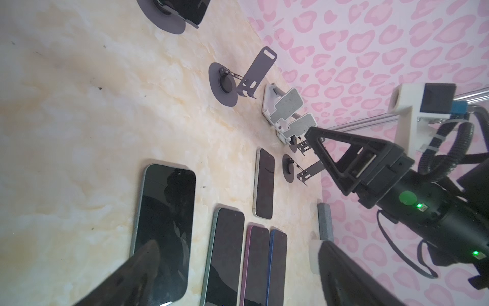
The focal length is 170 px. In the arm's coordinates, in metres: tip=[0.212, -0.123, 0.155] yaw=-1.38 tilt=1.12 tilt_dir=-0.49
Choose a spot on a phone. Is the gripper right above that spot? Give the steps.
Phone: at (165, 207)
Going straight down, the gripper lands at: (129, 231)
Gap right in the image ≈ 0.033 m
Gap up in the image ≈ 0.023 m
Image right, in the arm's axes = (cos(yaw), sin(yaw)) = (cos(-1.38), sin(-1.38)) = (0.190, -0.982)
Image up, in the arm's axes = (-sin(yaw), cos(yaw)) = (0.982, 0.190)
Move = gap right × image right + gap up × image up = 0.033 × (0.190, -0.982) + 0.023 × (0.982, 0.190) = (0.029, -0.028) m
New position = tip + move = (0.212, -0.123) + (0.029, -0.028) = (0.241, -0.151) m
Distance to move = √(0.029² + (-0.028)²) = 0.040 m
Lined up (within 0.02 m)? 0.040 ≥ 0.02, so no
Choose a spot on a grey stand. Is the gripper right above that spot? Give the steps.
Grey stand: at (168, 21)
Going straight down, the gripper lands at: (129, 231)
Gap right in the image ≈ 0.006 m
Gap up in the image ≈ 0.282 m
Image right, in the arm's axes = (cos(yaw), sin(yaw)) = (cos(-1.38), sin(-1.38)) = (0.190, -0.982)
Image up, in the arm's axes = (-sin(yaw), cos(yaw)) = (0.982, 0.190)
Move = gap right × image right + gap up × image up = 0.006 × (0.190, -0.982) + 0.282 × (0.982, 0.190) = (0.278, 0.048) m
New position = tip + move = (0.212, -0.123) + (0.278, 0.048) = (0.490, -0.075) m
Distance to move = √(0.278² + 0.048²) = 0.282 m
Lined up (within 0.02 m)? 0.282 ≥ 0.02, so no
